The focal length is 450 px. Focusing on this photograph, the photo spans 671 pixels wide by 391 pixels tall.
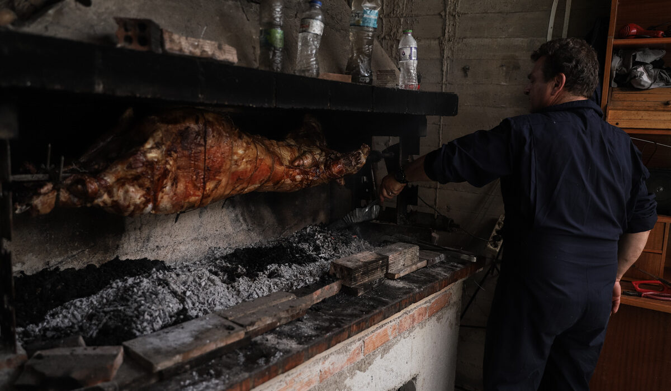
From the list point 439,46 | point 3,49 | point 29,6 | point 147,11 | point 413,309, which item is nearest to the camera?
point 3,49

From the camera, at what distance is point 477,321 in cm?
408

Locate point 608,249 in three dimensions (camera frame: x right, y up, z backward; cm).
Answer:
(152, -30, -249)

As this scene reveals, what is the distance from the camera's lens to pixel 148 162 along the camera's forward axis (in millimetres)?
1902

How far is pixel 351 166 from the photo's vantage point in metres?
2.98

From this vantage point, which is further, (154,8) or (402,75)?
(402,75)

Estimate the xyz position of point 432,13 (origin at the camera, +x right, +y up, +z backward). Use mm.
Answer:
(864, 1626, -3969)

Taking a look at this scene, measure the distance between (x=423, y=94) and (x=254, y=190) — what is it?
1.20 meters

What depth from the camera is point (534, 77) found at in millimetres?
2613

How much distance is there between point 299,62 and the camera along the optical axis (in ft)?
8.34

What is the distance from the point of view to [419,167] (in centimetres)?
261

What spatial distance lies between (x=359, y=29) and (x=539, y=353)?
7.19ft

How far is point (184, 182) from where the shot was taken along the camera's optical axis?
2092 millimetres

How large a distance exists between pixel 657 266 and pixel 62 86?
3.84 metres

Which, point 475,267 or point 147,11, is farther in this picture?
point 475,267

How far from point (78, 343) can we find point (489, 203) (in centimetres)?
326

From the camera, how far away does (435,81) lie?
158 inches

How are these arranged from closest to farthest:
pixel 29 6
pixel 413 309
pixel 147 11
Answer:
pixel 29 6
pixel 147 11
pixel 413 309

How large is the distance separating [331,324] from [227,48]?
125 centimetres

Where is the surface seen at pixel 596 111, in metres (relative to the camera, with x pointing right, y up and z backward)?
(1.47, 0.47, -2.51)

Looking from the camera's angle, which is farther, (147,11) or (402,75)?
(402,75)

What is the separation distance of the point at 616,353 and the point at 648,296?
21.4 inches

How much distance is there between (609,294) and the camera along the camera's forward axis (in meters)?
2.56
